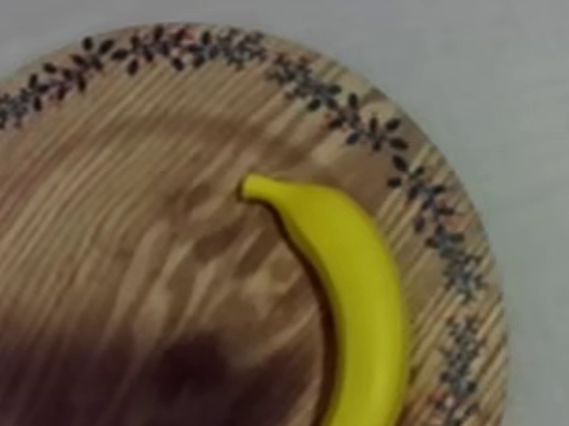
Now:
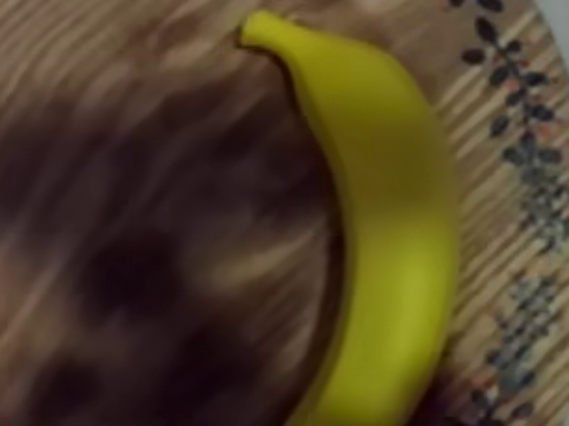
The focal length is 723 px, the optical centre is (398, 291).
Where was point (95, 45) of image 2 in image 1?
[142, 210]
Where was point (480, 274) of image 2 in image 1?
[425, 323]
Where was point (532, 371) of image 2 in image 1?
[473, 381]
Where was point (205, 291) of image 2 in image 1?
[243, 366]
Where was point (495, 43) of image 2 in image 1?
[407, 171]
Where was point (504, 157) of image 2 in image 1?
[427, 244]
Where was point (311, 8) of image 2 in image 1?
[283, 168]
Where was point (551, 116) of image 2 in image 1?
[453, 211]
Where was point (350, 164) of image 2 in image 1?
[327, 264]
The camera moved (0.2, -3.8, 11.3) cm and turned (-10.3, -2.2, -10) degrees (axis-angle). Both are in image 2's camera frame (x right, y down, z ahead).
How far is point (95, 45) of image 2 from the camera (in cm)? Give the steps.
Same point in image 1: (142, 210)
Lens distortion: too large to triangulate
Depth: about 21.6 cm
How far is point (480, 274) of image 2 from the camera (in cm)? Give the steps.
Same point in image 1: (425, 323)
Lens distortion: small
Corrected for the turn = (425, 323) rotated by (10.3, 2.2, 10) degrees = (458, 200)
Parallax in y = 200 - 274 = -74 px
Pixels from centre = 200 - 291 = -91 px
Depth = (focal length * move down - pixels from centre * move ahead) / parallax = (723 * (-3.8) - (-91) * 11.3) / (-74) = (-2747.4 - (-1028.3)) / (-74) = -1719.1 / (-74) = 23.2 cm
